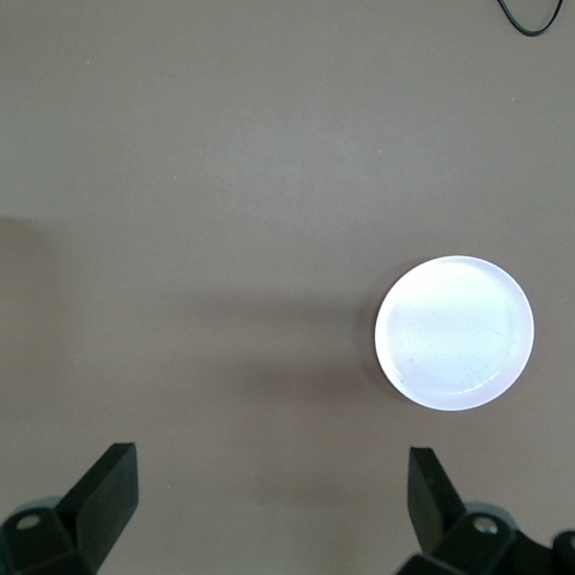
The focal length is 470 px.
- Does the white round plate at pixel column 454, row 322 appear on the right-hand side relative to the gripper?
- Yes
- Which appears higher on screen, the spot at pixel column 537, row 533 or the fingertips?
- The fingertips
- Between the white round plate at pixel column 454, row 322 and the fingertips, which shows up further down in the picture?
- The fingertips
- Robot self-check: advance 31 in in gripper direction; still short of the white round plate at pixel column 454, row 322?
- No
